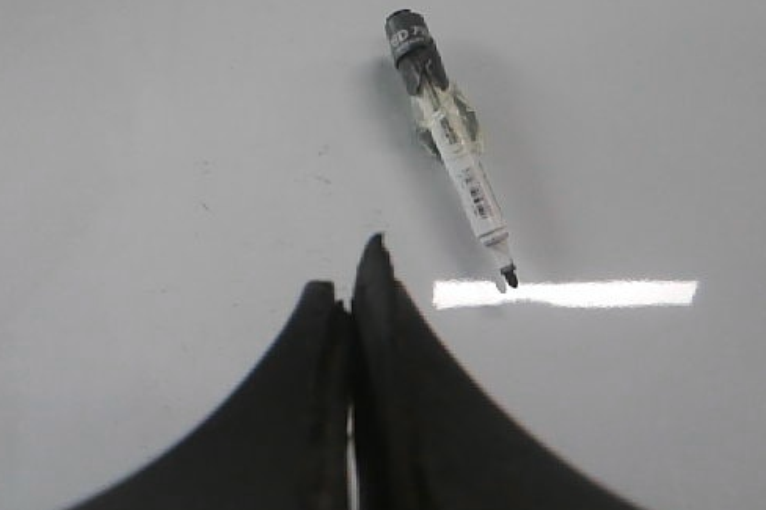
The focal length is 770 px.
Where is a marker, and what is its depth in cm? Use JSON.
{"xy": [445, 116], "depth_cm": 34.5}
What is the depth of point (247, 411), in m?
0.076
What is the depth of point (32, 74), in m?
0.390
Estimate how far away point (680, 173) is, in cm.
35.9
